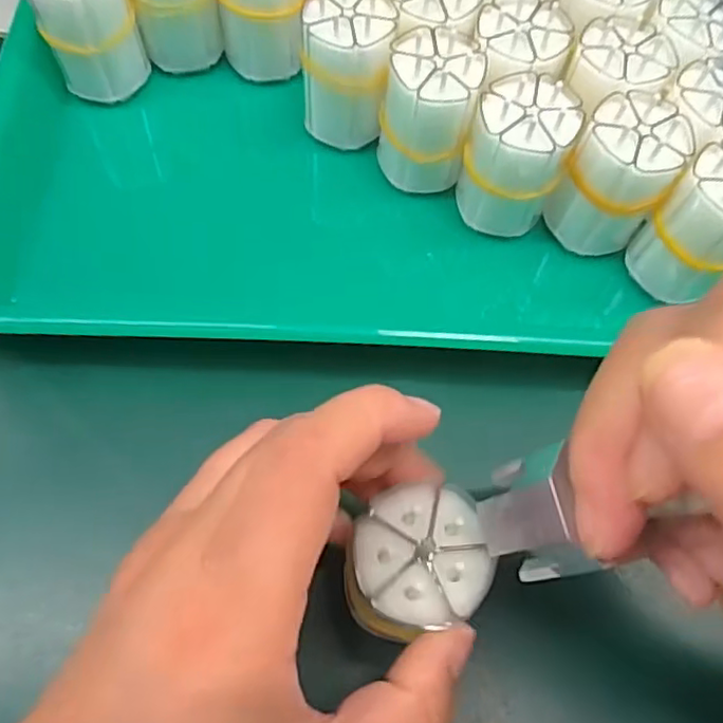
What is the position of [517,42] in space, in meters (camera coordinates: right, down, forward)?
(0.061, -0.125, 0.261)

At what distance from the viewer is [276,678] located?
0.450ft

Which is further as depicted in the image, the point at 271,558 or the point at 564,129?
the point at 564,129

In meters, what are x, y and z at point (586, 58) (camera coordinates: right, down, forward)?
(0.088, -0.119, 0.260)

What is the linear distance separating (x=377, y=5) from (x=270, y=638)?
24.1cm

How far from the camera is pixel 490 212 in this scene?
0.280 metres

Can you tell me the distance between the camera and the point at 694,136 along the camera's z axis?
24.6cm

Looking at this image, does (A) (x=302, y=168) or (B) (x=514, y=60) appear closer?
(B) (x=514, y=60)

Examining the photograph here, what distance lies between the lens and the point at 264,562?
138 mm

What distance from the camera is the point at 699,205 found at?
0.791 feet

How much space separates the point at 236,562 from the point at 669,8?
0.919 ft

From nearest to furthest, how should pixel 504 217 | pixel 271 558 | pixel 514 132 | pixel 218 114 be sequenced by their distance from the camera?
1. pixel 271 558
2. pixel 514 132
3. pixel 504 217
4. pixel 218 114

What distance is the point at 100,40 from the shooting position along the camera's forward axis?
284 millimetres

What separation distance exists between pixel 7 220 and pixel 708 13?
0.997 feet

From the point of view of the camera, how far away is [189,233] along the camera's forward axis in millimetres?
342

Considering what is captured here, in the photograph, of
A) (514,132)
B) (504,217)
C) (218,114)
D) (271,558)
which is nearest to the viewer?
(271,558)

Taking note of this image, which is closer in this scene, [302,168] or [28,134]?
[28,134]

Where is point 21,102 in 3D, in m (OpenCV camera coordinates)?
(-0.149, -0.113, 0.290)

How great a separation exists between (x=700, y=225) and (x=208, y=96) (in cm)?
23.6

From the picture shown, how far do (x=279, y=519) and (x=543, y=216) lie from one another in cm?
20.5

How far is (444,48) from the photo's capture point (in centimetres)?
25.9

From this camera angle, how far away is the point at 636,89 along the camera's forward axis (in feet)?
0.833

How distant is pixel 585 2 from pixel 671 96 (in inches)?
2.29
